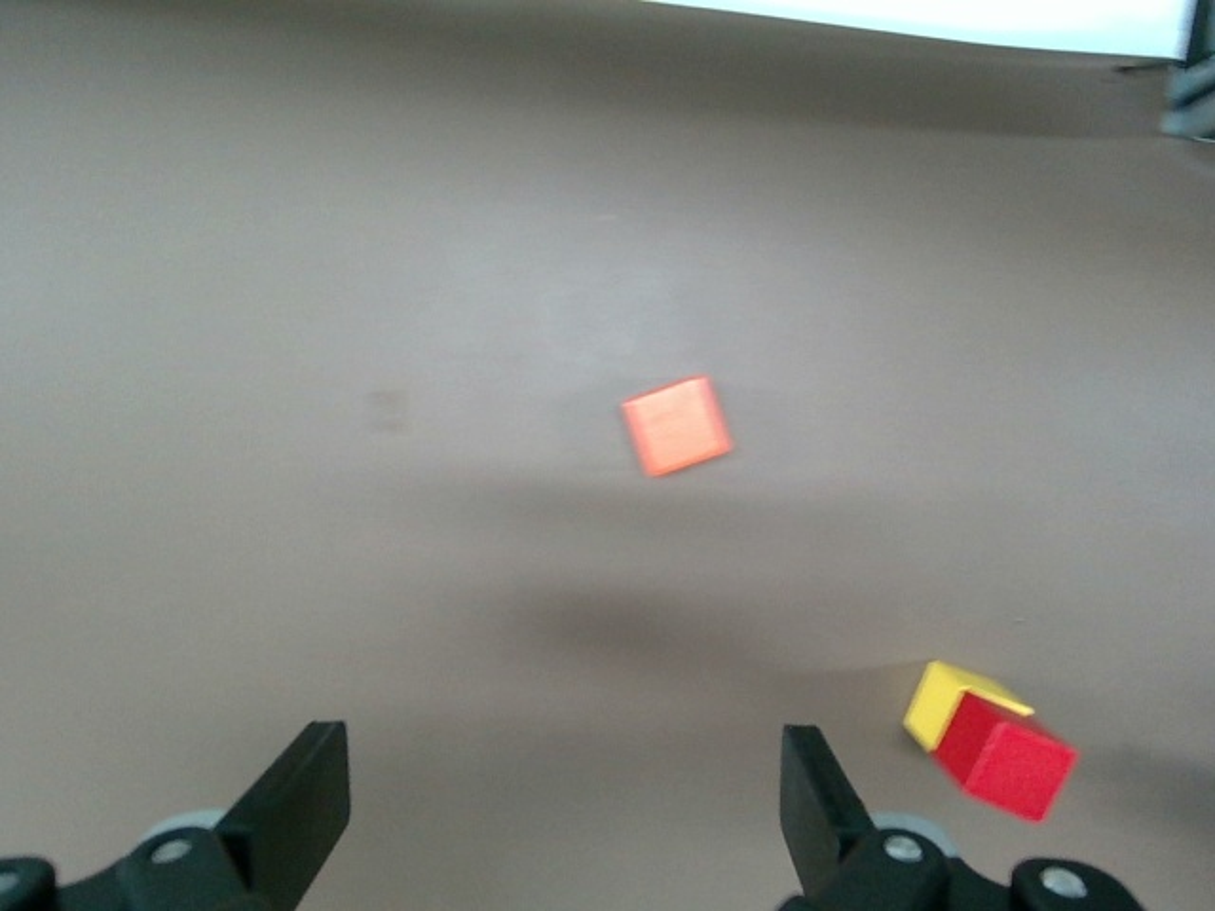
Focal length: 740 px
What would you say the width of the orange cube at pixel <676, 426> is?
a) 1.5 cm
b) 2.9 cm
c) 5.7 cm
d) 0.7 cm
c

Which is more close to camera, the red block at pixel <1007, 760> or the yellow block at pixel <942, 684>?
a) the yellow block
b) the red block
b

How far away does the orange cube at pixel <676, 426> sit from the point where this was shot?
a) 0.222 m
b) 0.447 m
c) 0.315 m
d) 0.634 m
b

